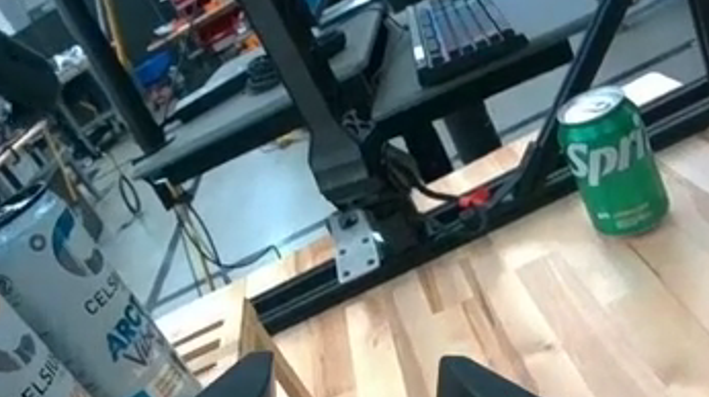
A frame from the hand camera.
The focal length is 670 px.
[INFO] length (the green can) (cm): 13
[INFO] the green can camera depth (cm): 54
